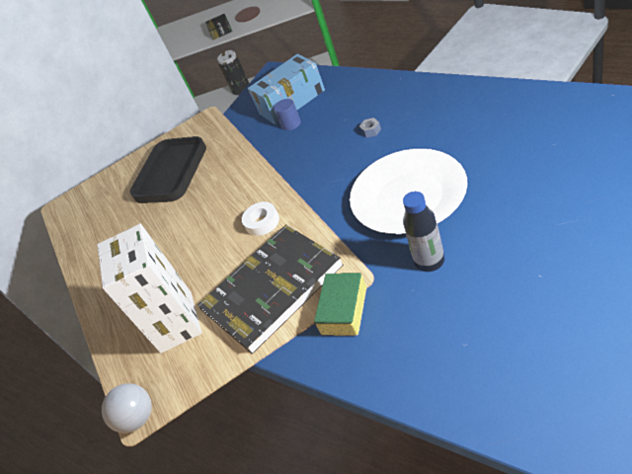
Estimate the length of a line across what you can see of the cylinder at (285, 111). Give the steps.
Real size ≈ 6.1 cm
Edge pixels: (281, 100), (293, 129)
Size in pixels = √((293 - 281)² + (129 - 100)²) = 31 px
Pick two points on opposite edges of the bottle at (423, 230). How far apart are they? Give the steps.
Real size ≈ 4.5 cm
Edge pixels: (406, 235), (438, 227)
Size in pixels = √((438 - 406)² + (235 - 227)²) = 33 px
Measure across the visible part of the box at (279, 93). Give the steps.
Real size ≈ 14.5 cm
Edge pixels: (257, 109), (317, 68)
Size in pixels = √((317 - 257)² + (109 - 68)²) = 73 px
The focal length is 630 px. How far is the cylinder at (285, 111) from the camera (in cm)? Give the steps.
Distance from the camera = focal length · real size / size in pixels = 630 · 6.1 / 31 = 124.0 cm
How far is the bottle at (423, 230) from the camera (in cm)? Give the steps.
Distance from the camera = focal length · real size / size in pixels = 630 · 4.5 / 33 = 85.9 cm
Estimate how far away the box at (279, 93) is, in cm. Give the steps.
Distance from the camera = focal length · real size / size in pixels = 630 · 14.5 / 73 = 125.1 cm
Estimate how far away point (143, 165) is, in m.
1.288
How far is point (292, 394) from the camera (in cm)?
182.5
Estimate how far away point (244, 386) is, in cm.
189.2
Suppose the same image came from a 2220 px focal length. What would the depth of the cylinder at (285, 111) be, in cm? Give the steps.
Distance from the camera = focal length · real size / size in pixels = 2220 · 6.1 / 31 = 436.8 cm
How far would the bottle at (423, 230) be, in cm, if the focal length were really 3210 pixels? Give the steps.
Distance from the camera = focal length · real size / size in pixels = 3210 · 4.5 / 33 = 437.7 cm
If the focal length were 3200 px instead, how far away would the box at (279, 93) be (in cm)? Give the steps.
Distance from the camera = focal length · real size / size in pixels = 3200 · 14.5 / 73 = 635.6 cm
